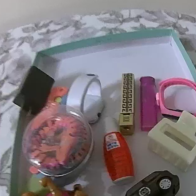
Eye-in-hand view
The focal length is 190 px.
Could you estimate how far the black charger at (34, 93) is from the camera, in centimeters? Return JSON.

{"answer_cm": 23.6}

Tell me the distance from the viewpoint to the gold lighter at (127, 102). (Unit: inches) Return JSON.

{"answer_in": 8.6}

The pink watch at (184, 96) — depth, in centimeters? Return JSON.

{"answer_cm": 23.3}

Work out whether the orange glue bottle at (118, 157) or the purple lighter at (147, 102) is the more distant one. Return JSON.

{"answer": "purple lighter"}

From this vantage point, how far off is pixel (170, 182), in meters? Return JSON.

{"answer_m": 0.141}

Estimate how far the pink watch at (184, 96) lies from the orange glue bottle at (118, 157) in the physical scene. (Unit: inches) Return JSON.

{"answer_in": 4.9}

